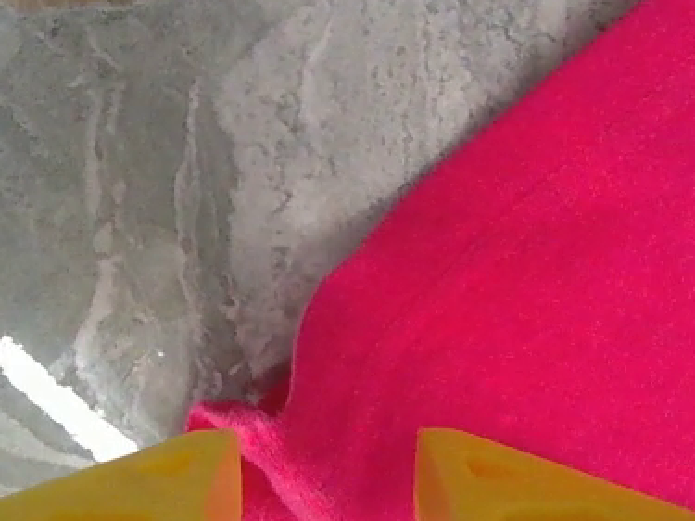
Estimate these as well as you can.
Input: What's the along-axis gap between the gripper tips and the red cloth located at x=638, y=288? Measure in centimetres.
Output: 4.1
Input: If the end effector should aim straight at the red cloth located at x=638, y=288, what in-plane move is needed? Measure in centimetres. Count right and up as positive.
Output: 5.6, 0.1
